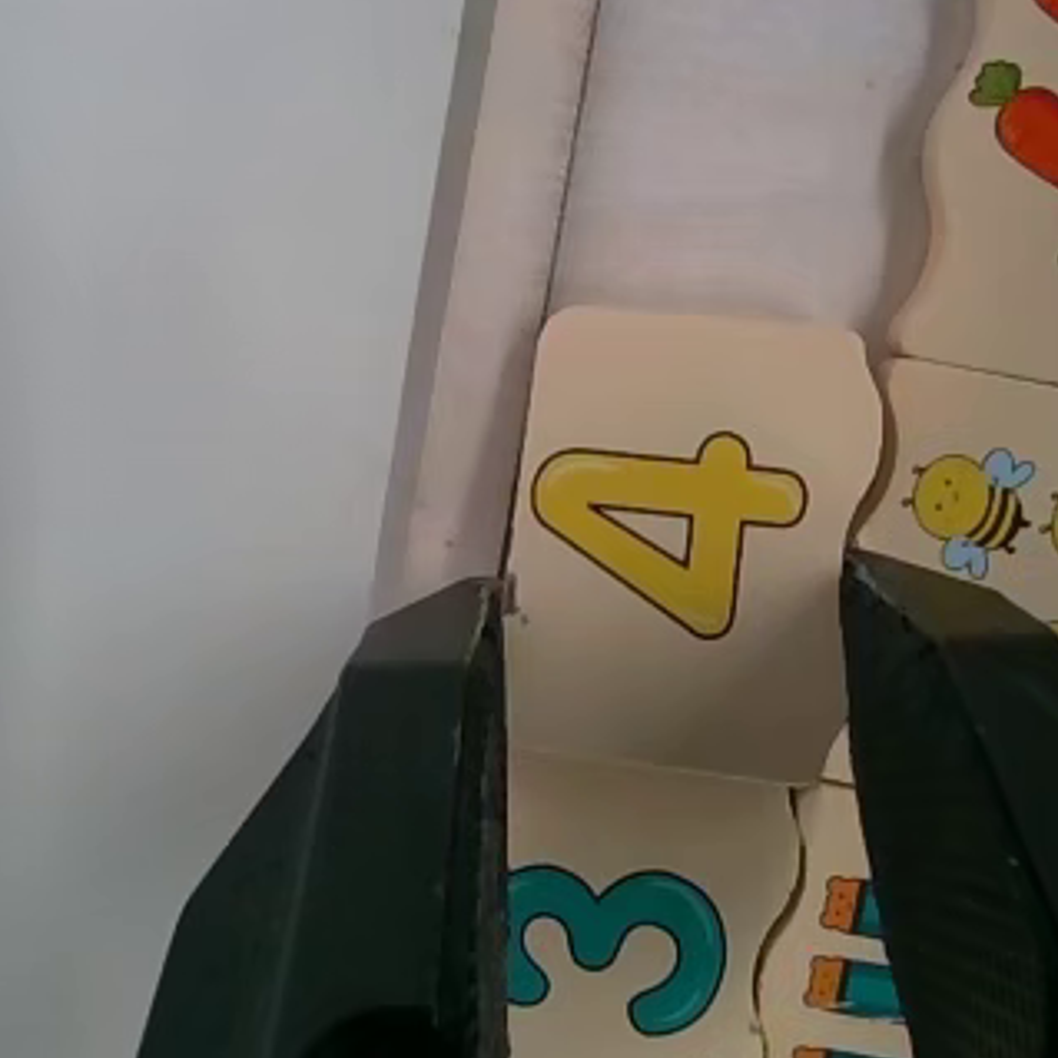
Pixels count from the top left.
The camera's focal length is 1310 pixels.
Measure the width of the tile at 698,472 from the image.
2.6 cm

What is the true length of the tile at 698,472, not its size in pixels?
3.6 cm

